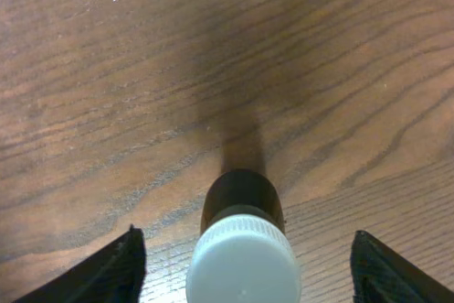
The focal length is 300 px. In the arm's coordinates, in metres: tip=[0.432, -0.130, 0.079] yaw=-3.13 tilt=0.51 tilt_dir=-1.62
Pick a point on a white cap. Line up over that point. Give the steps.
White cap: pixel (243, 274)
Spot straight below the gripper: (246, 254)
Offset right in the picture ≈ -0.001 m
Offset up in the picture ≈ 0.001 m
Picture right, in the arm's axes = (cos(yaw), sin(yaw)) = (cos(-3.13), sin(-3.13)) = (-1.000, -0.012)
Picture up, in the arm's axes = (-sin(yaw), cos(yaw)) = (0.012, -1.000)
Move = offset right * picture right + offset up * picture up = -0.001 * (-1.000, -0.012) + 0.001 * (0.012, -1.000) = (0.001, -0.001) m
New position = tip + move = (0.432, -0.130) + (0.001, -0.001) = (0.433, -0.131) m
Length of the move = sqrt(0.001^2 + (-0.001)^2) = 0.001 m
Lined up already (within 0.02 m)? 0.001 < 0.02, so yes
